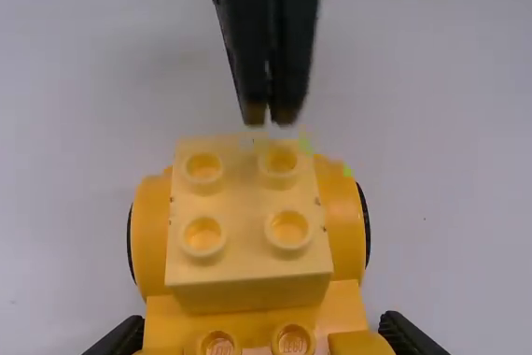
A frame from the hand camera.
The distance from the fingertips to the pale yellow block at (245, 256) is 3 cm.
